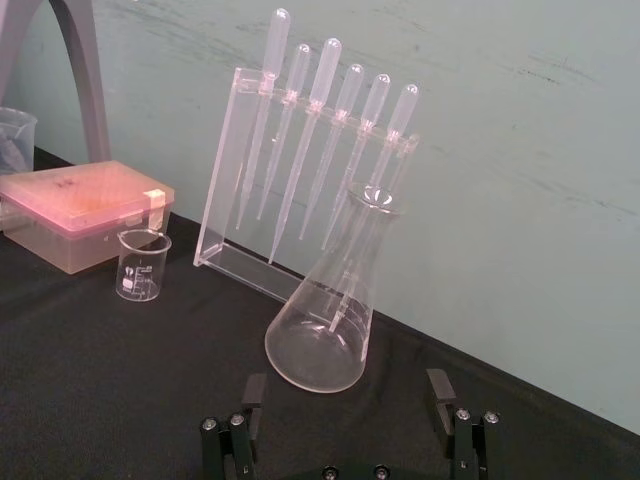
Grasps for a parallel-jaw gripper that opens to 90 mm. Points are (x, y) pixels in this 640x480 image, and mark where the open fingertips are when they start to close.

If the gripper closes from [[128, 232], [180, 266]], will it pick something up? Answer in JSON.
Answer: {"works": false, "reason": "slips"}

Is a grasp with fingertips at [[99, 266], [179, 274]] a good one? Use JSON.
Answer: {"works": true}

